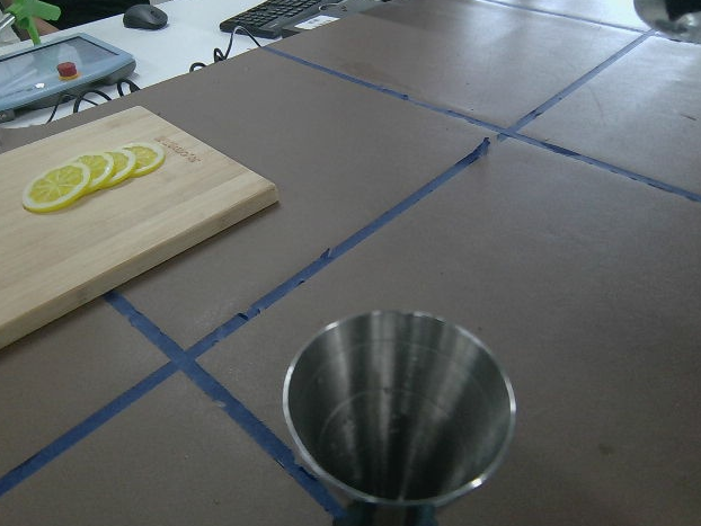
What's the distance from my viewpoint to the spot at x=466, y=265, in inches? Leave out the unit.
15.3

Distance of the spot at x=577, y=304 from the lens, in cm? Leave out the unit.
35.6

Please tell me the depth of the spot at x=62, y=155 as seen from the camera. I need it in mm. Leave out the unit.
489

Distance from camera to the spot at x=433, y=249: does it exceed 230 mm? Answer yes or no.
Yes

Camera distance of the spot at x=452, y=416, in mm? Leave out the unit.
149

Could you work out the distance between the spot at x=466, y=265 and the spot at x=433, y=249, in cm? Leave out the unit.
2.9

